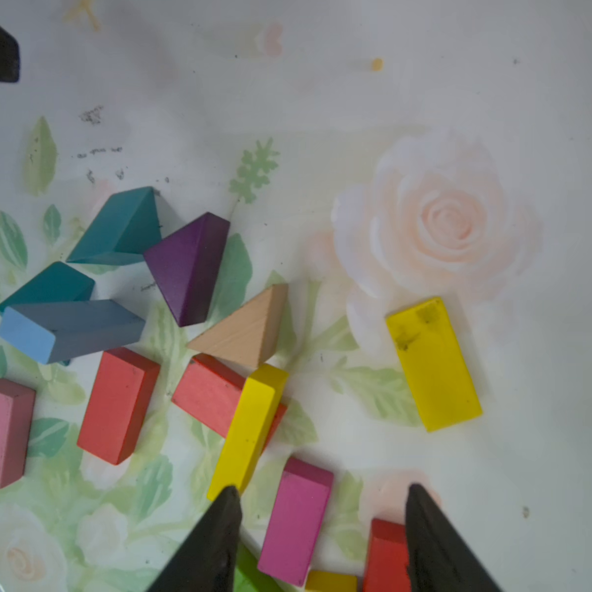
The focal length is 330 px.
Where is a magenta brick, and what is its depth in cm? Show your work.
Pixel: (298, 518)
Edge pixels: (270, 514), (320, 529)
Size in the image = √((320 - 270)² + (529 - 514)²) = 52 px
Actual size ≈ 2.9 cm
Distance from the camera = focal length · actual size / size in the image = 330 · 2.9 / 52 = 18.4 cm
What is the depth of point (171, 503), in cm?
21.4
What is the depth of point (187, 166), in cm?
19.6
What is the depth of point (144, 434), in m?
0.213
